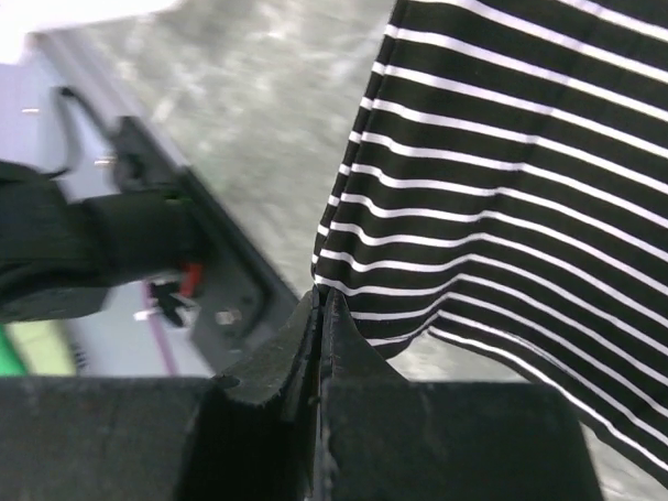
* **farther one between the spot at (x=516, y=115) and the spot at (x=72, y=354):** the spot at (x=72, y=354)
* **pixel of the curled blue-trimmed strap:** curled blue-trimmed strap not found
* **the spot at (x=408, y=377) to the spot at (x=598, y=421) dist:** 90 millimeters
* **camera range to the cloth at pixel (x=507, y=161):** 155 millimeters
